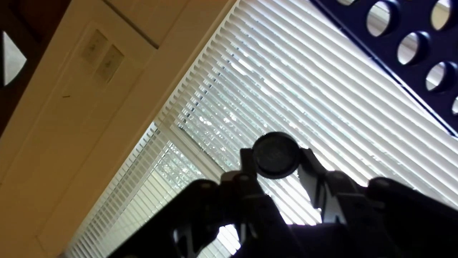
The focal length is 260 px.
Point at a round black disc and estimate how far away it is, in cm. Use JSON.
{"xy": [275, 154], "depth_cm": 17.1}
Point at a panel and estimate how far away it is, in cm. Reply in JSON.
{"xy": [416, 73], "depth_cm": 19.7}
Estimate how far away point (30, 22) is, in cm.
103.9
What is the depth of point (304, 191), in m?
0.645
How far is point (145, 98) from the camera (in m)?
0.796
